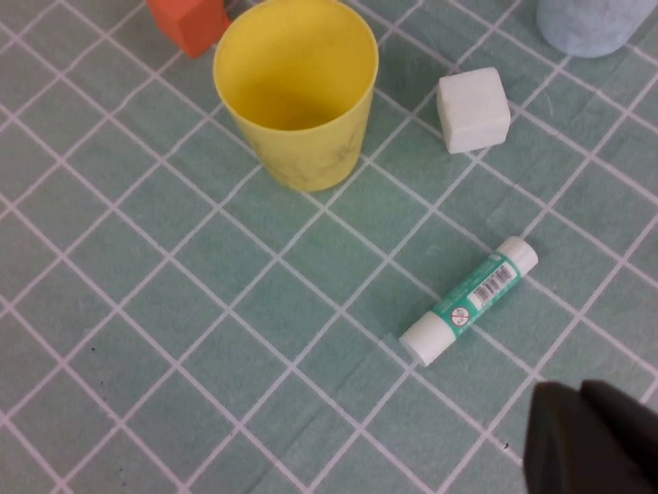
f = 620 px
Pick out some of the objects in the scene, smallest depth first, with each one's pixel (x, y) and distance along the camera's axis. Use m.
- glue stick: [439, 327], 0.314 m
- white cube: [474, 112], 0.346 m
- yellow cup: [297, 77], 0.355 m
- light blue cup: [577, 28], 0.358 m
- orange block: [193, 26], 0.387 m

